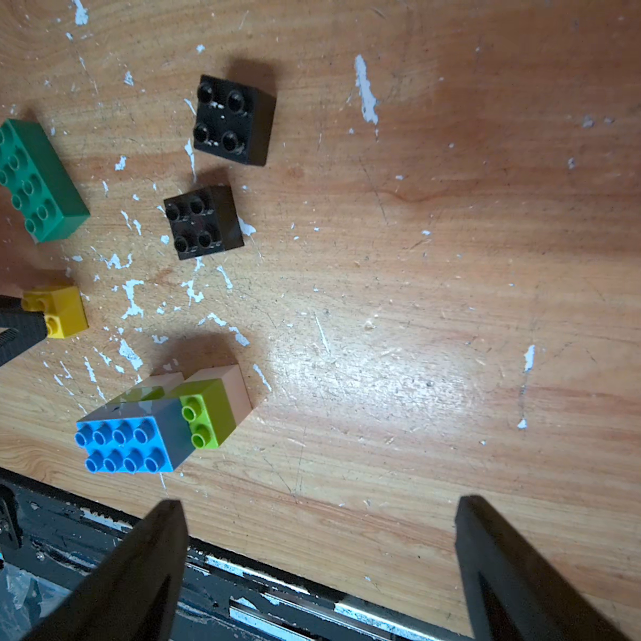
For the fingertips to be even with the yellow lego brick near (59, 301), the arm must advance 16.7 cm.
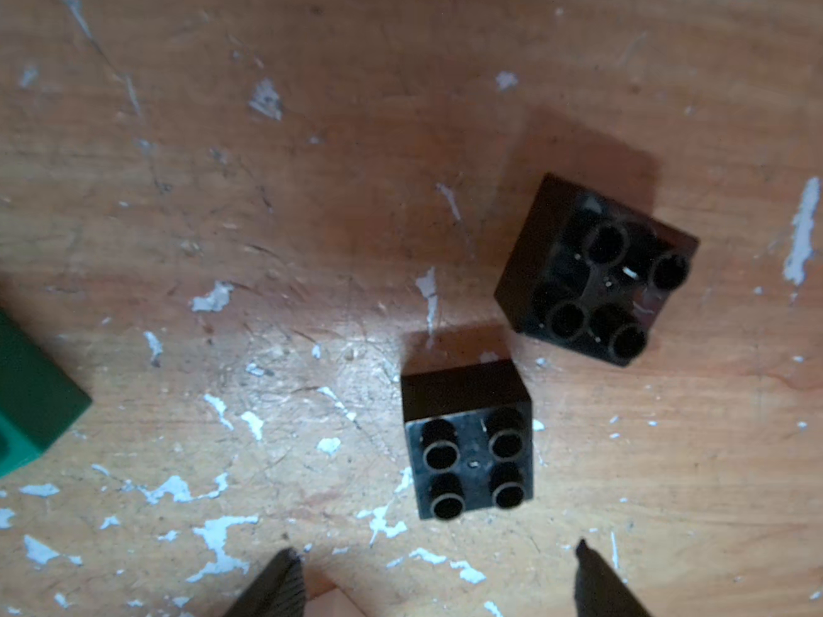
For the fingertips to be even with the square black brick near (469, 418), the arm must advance 2.0 cm.
